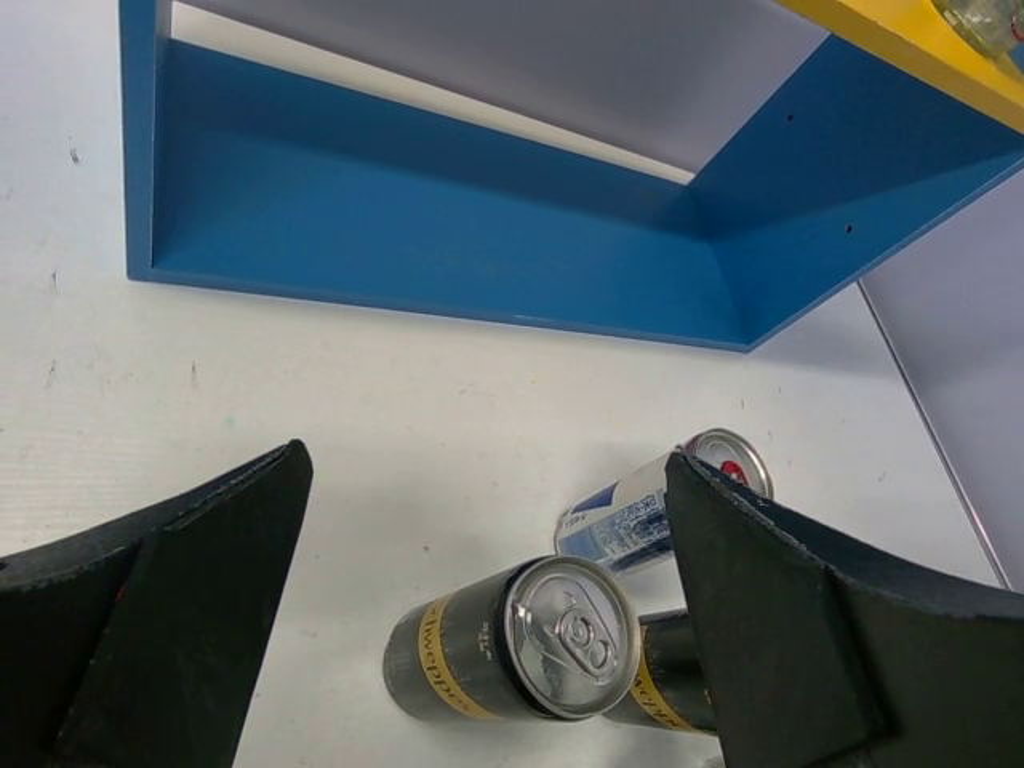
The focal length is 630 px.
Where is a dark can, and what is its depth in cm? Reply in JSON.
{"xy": [535, 640], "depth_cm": 21.1}
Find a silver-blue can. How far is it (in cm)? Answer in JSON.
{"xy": [616, 528], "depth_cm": 35.3}
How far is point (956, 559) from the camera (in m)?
0.605
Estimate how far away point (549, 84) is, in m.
0.583
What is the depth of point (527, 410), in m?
0.442
